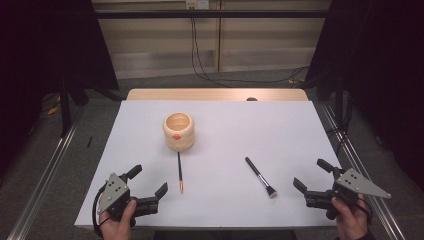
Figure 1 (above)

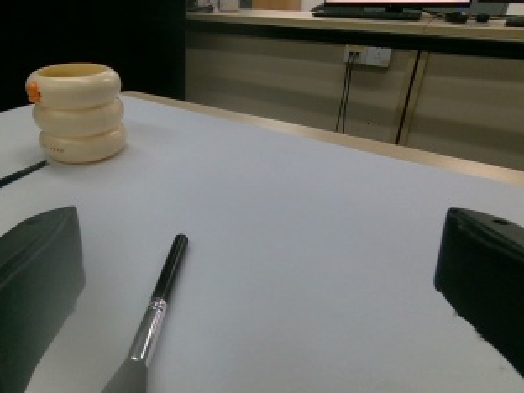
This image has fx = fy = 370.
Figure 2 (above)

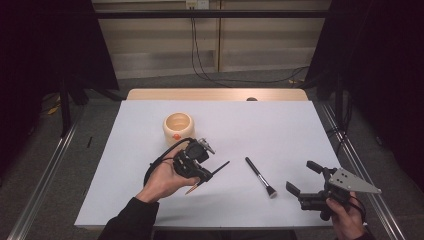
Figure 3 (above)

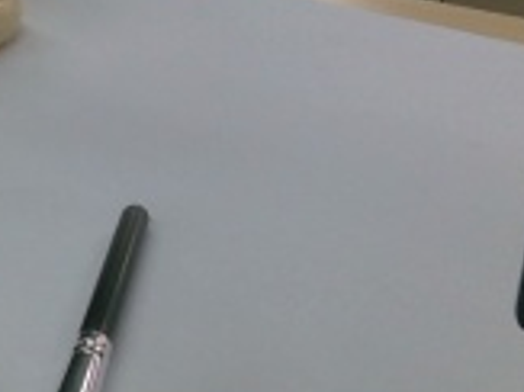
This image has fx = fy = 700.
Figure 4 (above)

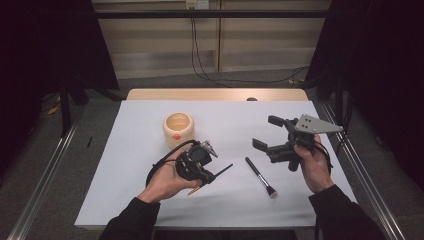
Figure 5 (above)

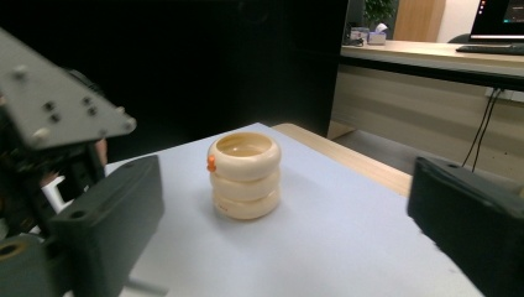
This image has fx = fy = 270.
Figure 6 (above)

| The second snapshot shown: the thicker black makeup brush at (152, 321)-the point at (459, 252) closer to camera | The point at (459, 252) |
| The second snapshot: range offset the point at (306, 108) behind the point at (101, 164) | 121.8 cm |
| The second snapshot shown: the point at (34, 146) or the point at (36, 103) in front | The point at (36, 103) |
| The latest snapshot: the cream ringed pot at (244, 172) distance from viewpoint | 33.5 cm |
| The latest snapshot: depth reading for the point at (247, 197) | 35.4 cm |
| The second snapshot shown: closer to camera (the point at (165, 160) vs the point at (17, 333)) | The point at (17, 333) |
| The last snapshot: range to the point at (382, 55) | 122.6 cm |
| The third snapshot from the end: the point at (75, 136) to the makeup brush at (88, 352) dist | 14.9 cm |
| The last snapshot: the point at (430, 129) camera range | 135.2 cm |
